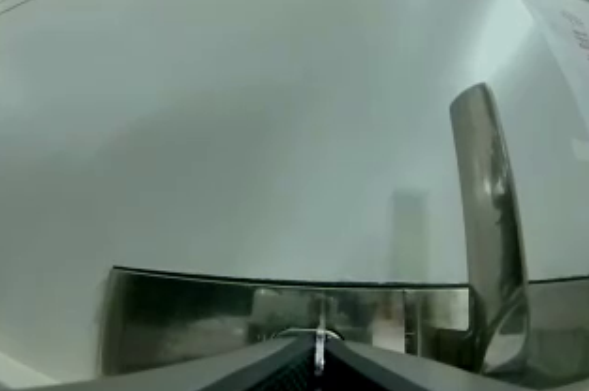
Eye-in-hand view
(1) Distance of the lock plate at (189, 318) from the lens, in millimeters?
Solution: It's 137 millimeters away.
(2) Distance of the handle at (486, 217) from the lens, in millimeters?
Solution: It's 107 millimeters away.
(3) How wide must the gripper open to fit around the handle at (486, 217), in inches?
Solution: I'd say 0.9 inches.
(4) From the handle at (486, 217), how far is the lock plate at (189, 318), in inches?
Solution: Best guess: 6.1 inches.
